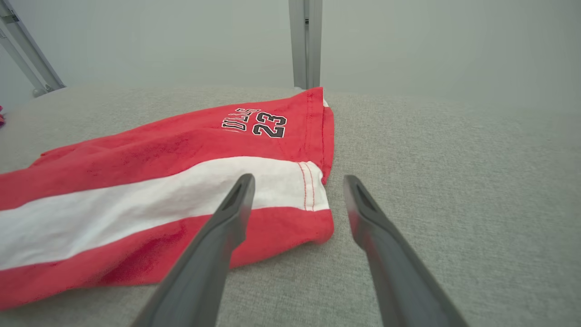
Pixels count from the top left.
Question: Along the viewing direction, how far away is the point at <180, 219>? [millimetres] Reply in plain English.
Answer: The depth of the point at <180, 219> is 145 mm.

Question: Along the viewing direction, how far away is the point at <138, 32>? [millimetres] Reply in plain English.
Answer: The depth of the point at <138, 32> is 650 mm.

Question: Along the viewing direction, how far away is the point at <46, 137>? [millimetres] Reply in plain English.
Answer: The depth of the point at <46, 137> is 278 mm.

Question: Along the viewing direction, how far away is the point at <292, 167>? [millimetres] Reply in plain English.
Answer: The depth of the point at <292, 167> is 157 mm.

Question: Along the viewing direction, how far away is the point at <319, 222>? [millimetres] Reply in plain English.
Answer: The depth of the point at <319, 222> is 141 mm.

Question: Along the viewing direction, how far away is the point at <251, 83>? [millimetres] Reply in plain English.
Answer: The depth of the point at <251, 83> is 670 mm.

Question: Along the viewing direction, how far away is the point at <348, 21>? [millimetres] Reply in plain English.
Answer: The camera's distance to the point at <348, 21> comes out to 516 mm.

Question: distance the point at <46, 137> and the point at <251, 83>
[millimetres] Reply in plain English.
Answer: distance from the point at <46, 137> to the point at <251, 83> is roughly 485 mm

